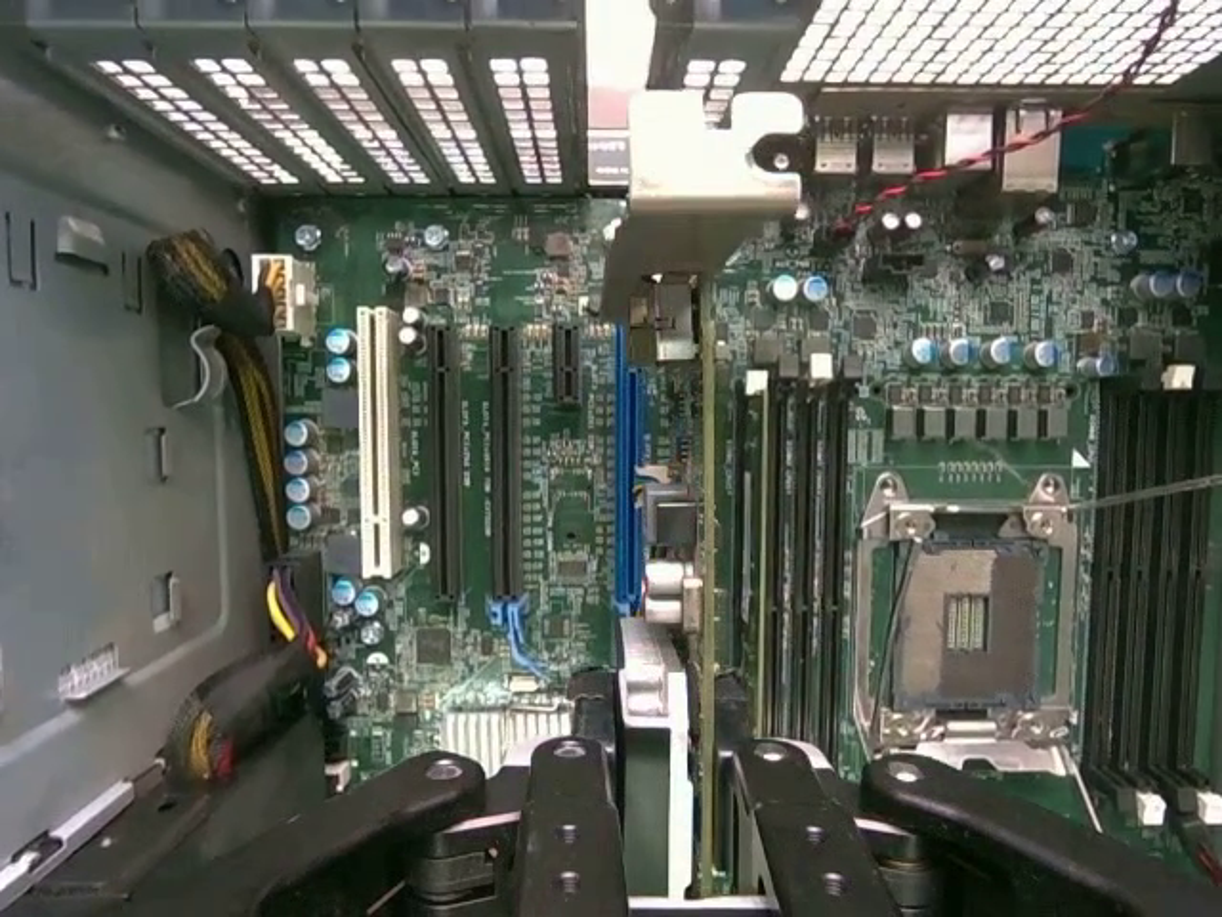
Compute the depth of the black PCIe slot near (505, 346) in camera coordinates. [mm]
244
